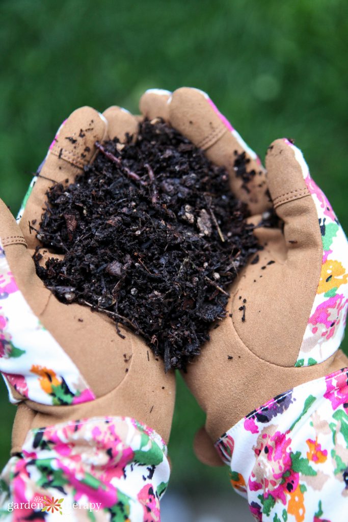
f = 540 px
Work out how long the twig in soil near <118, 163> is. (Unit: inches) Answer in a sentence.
That's around 1.4 inches.
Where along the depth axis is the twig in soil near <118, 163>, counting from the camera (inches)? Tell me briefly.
Looks like 11.6 inches.
